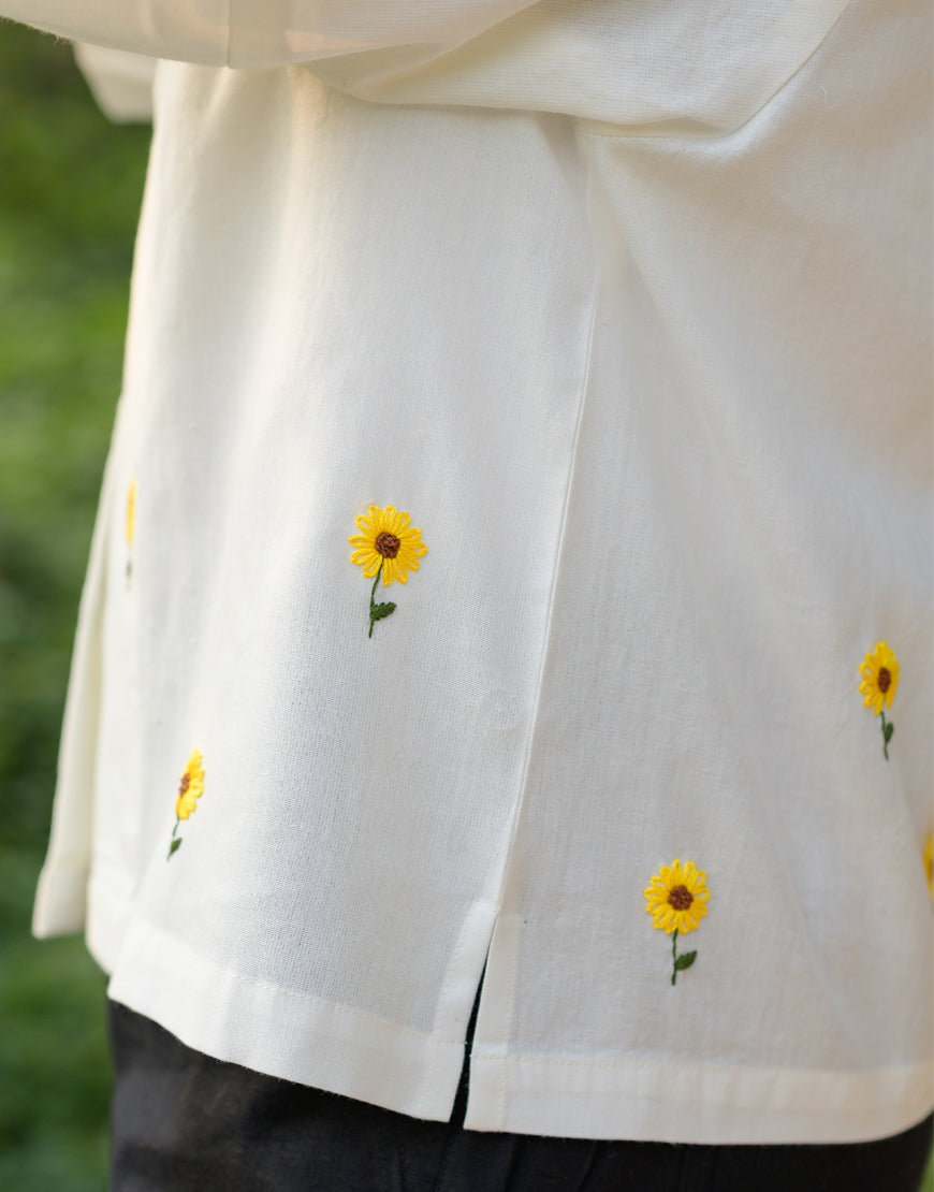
(1) Please report the distance between the lens and the green embroidered stem at (377,607).
Solution: 72.7 centimetres, roughly.
(2) Ignore everything else; how wide is the green embroidered stem at (377,607)?
Solution: 1.0 centimetres, roughly.
(3) Compute the real length of the green embroidered stem at (377,607).
Solution: About 3.0 centimetres, I think.
